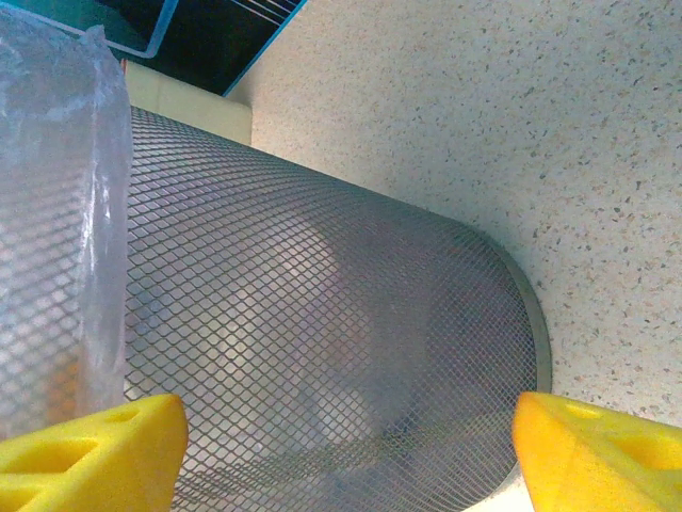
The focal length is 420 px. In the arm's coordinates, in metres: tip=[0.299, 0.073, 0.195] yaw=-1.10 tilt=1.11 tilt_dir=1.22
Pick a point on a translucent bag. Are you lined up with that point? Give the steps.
Translucent bag: pixel (65, 107)
Where the gripper would land, going straight down: (662, 388)
Offset right in the picture: about -0.051 m
Offset up in the picture: about 0.083 m
Picture right, in the arm's axes = (cos(yaw), sin(yaw)) = (cos(-1.10), sin(-1.10)) = (0.454, -0.891)
Picture up, in the arm's axes = (-sin(yaw), cos(yaw)) = (0.891, 0.454)
Move = offset right * picture right + offset up * picture up = -0.051 * (0.454, -0.891) + 0.083 * (0.891, 0.454) = (0.051, 0.083) m
Target = tip + move = (0.299, 0.073) + (0.051, 0.083) = (0.350, 0.156) m
Distance to move = sqrt(0.051^2 + 0.083^2) = 0.097 m
Lined up (within 0.02 m)? 0.097 >= 0.02, so no
